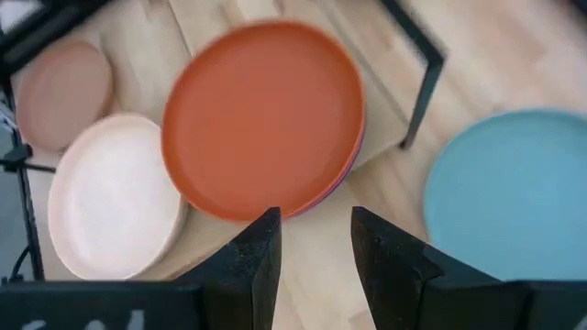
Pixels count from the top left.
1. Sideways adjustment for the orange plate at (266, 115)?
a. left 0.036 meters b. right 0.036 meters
a.
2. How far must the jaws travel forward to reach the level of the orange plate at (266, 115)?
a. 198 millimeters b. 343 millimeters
a.
